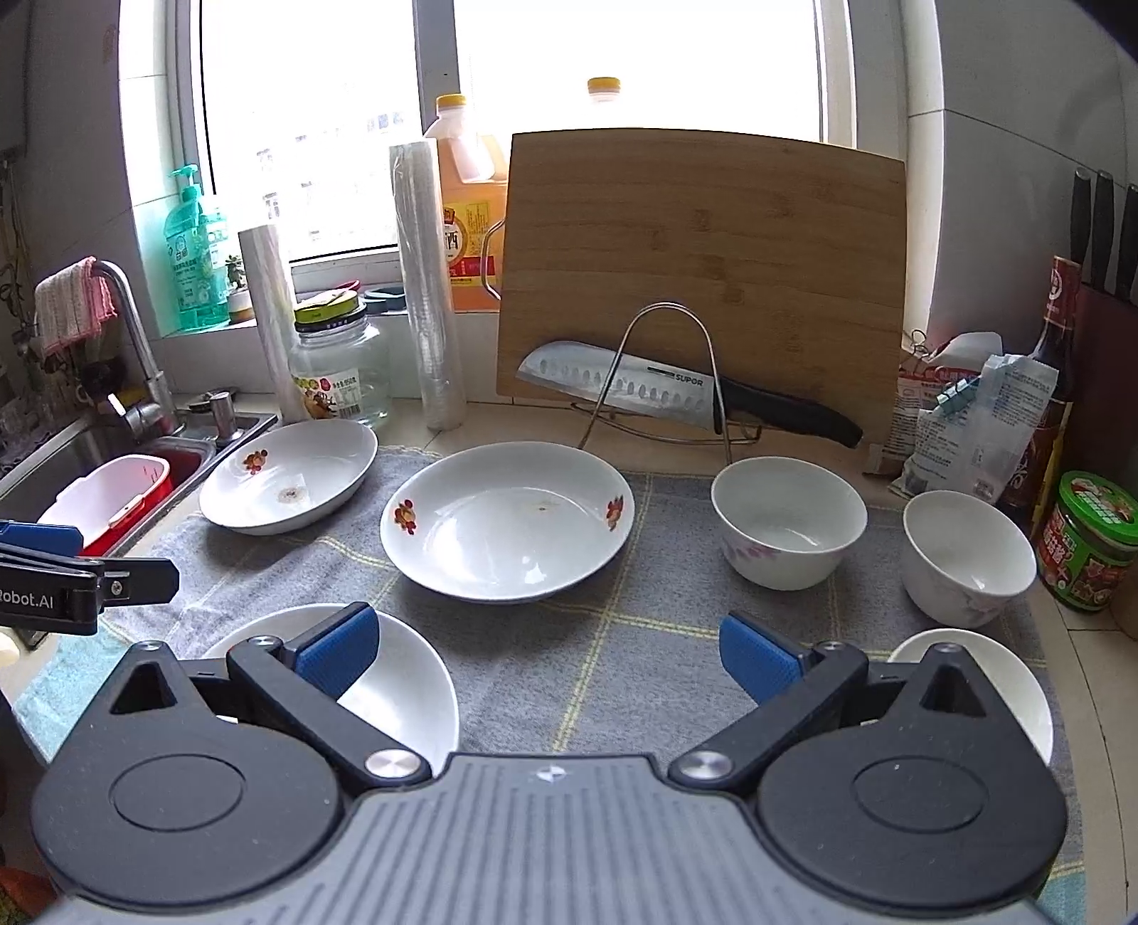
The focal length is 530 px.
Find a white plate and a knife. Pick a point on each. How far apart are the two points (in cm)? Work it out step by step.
White plate: at (499, 521), depth ~ 41.0 cm
Knife: at (646, 386), depth ~ 43.2 cm
Offset in the image plane ~ 16.2 cm
Depth offset = 43.2 - 41.0 = 2.2 cm
Distance = sqrt(offset in the image plane**2 + depth offset**2) = sqrt(16.2**2 + 2.2**2) = 16.3 cm
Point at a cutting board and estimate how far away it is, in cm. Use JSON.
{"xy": [780, 239], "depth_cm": 37.0}
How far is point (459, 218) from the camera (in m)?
0.49
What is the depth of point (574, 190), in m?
0.41
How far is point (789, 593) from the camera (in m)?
0.33
